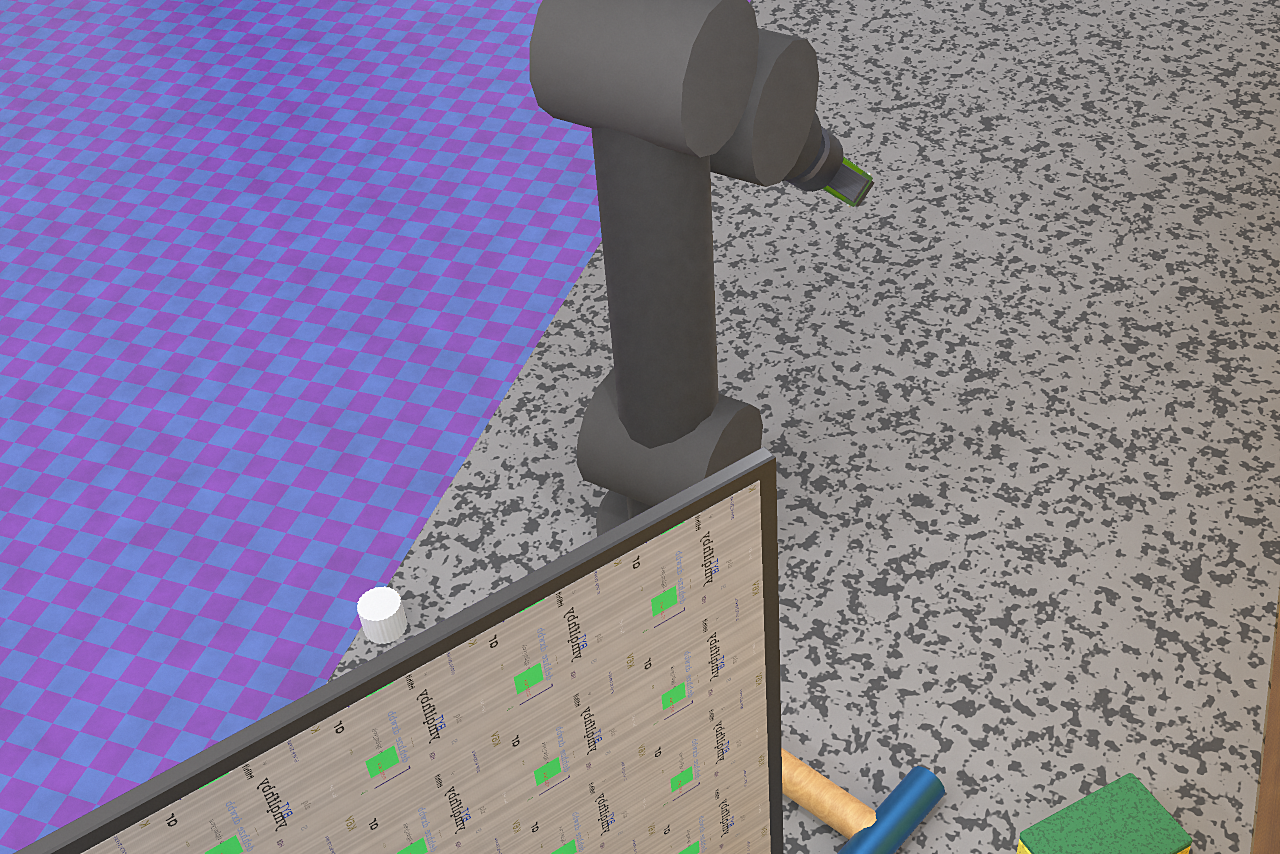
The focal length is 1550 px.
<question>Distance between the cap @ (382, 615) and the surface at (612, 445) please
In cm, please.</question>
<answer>21.9 cm</answer>
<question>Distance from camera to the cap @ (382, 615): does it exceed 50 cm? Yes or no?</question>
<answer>yes</answer>
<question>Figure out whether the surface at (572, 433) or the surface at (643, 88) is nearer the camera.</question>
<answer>the surface at (643, 88)</answer>
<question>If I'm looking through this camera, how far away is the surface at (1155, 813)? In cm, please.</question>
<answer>98.8 cm</answer>
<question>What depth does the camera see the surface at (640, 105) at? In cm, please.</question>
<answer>89.6 cm</answer>
